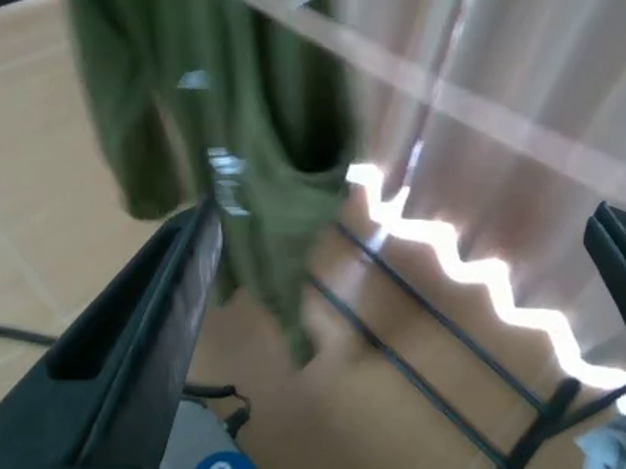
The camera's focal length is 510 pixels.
The point at <32, 286> nearer to the lens than the point at <576, 259>?
Answer:
No
how far away is the point at <356, 328> from the camera in this shot
Answer:
109.9cm
Let me know the depth of the point at <507, 203>.
Answer:
105.8cm
I want to know how far the point at <454, 466> is from the camera.
Answer:
95.0cm
Range to the point at <447, 429>?
Answer:
98.6cm
